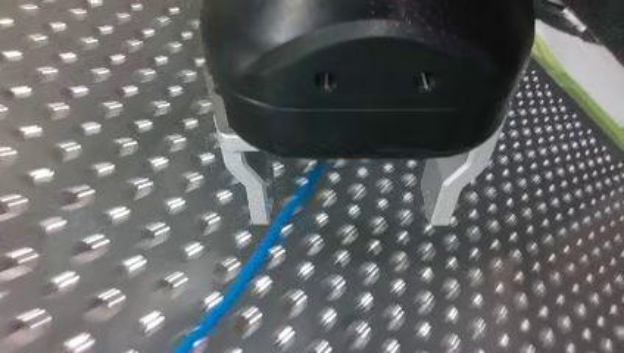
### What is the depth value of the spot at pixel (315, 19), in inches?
2.8 in.

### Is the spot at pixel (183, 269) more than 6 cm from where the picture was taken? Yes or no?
Yes.

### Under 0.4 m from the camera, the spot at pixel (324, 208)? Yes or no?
Yes.

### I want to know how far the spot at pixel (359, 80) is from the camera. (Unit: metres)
0.076 m.

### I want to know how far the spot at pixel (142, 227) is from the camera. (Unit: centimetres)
15.7 cm.

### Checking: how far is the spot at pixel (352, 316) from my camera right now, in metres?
0.175 m.

